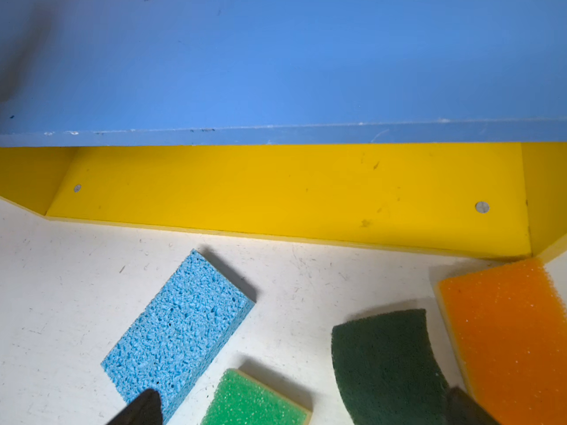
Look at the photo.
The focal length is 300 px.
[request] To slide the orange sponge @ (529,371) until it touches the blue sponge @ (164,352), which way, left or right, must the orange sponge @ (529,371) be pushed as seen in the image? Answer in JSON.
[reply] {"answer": "left"}
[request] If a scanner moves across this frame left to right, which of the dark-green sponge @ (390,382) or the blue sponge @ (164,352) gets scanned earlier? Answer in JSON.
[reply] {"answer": "the blue sponge"}
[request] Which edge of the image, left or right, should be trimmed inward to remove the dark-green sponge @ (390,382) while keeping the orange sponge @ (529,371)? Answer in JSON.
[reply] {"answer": "left"}
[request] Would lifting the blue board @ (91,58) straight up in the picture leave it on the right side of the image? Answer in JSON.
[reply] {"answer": "no"}
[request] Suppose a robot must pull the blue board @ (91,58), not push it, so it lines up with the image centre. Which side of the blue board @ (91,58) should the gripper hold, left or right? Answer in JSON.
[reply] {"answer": "right"}
